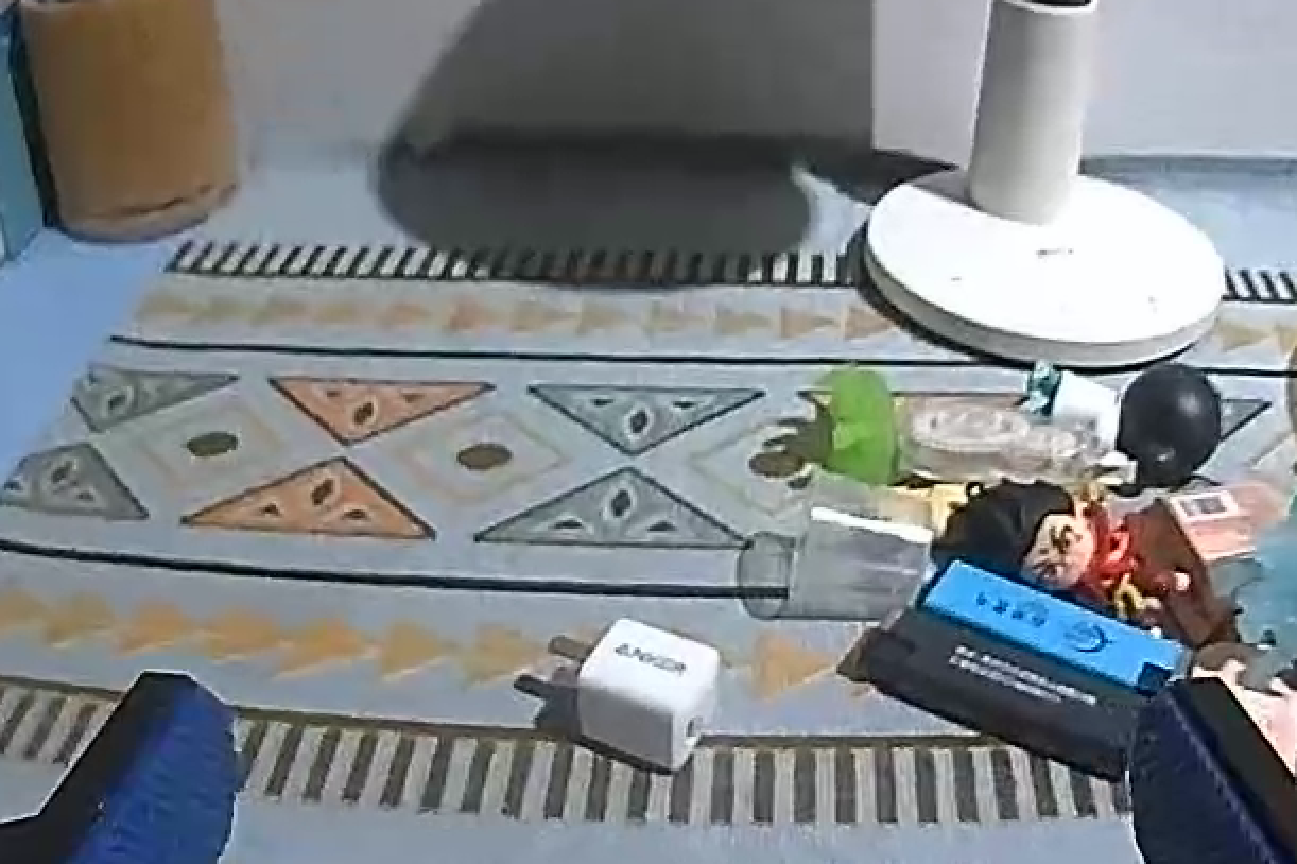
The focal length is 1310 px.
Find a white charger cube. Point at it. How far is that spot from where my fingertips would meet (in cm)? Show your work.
Where the fingertips would meet: pixel (668, 678), depth ≈ 13.1 cm
White charger cube: pixel (642, 686), depth ≈ 31.5 cm
Ahead = object depth − fingertip depth = 31.5 − 13.1 = 18.4 cm
Right of the fingertips ≈ -0.7 cm
Down from the fingertips ≈ 5.1 cm
Total distance = √(ahead² + right² + down²) = √(18.4² + (-0.7)² + 5.1²) = 19.1 cm
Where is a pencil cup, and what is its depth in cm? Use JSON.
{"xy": [134, 111], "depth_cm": 55.0}
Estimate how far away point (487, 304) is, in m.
0.524
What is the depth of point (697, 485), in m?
0.428
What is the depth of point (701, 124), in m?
0.630
